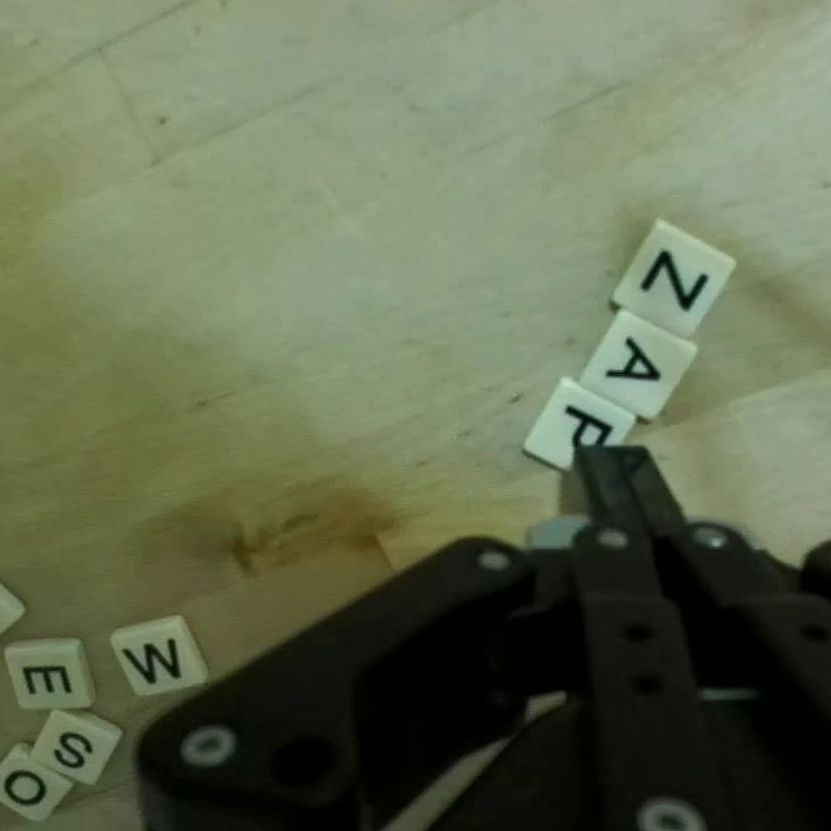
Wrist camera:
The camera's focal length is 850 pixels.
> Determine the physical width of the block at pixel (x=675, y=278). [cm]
1.9 cm
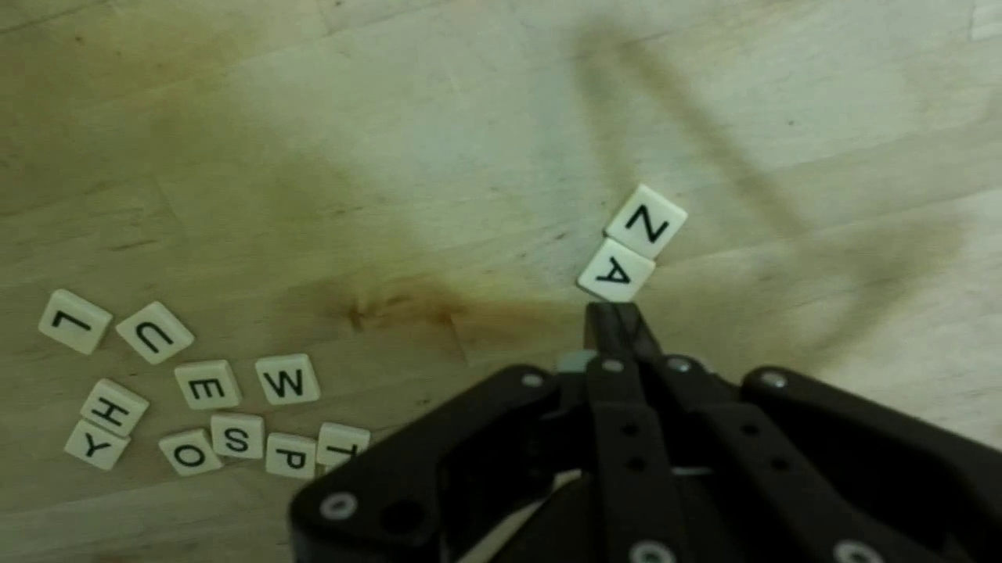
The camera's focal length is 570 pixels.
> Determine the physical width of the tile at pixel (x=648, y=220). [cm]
1.9 cm
